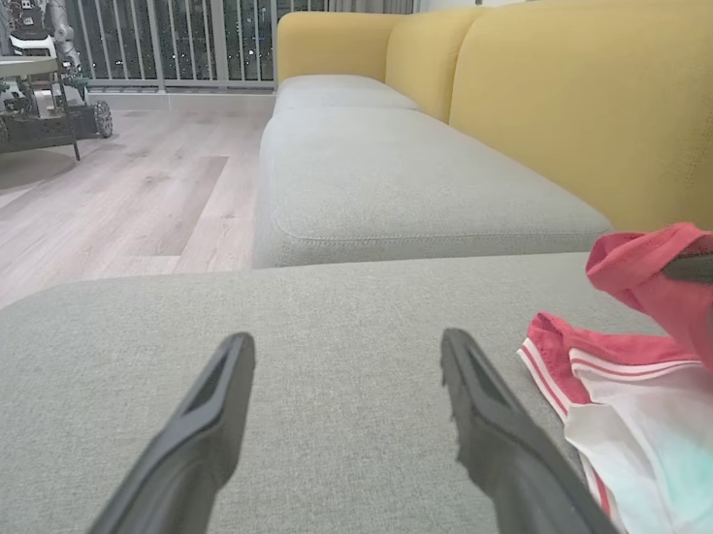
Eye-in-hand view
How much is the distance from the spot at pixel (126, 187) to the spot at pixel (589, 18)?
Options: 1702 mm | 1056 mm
1702 mm
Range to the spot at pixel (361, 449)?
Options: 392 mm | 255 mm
255 mm
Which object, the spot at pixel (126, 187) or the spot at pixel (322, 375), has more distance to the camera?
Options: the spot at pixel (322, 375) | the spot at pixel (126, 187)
the spot at pixel (126, 187)
